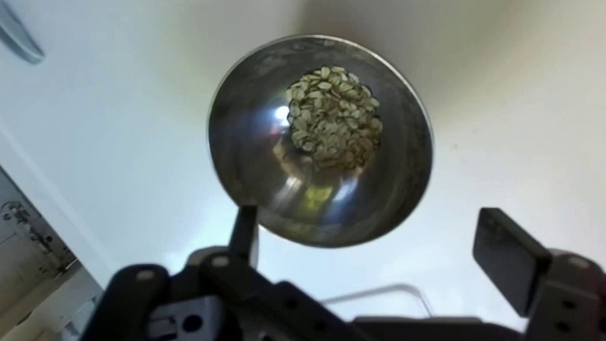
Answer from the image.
Tell me the distance from the viewpoint to the bowl at [311, 202]. 25.7 centimetres
Depth-wise, the spot at [443, 304] or the spot at [150, 275]: which comes first? the spot at [150, 275]
I'd like to know the distance between the bowl at [311, 202] and the spot at [303, 330]. 17.5 centimetres
